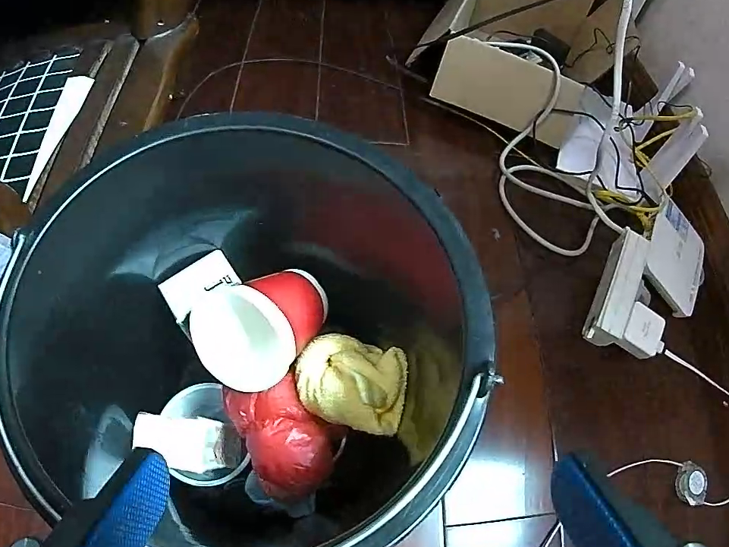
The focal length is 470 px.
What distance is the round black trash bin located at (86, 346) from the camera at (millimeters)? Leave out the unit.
256
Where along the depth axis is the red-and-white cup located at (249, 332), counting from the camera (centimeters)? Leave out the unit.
29
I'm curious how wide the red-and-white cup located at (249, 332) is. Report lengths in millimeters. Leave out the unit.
89
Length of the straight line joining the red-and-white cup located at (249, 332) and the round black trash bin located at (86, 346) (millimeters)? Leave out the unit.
108
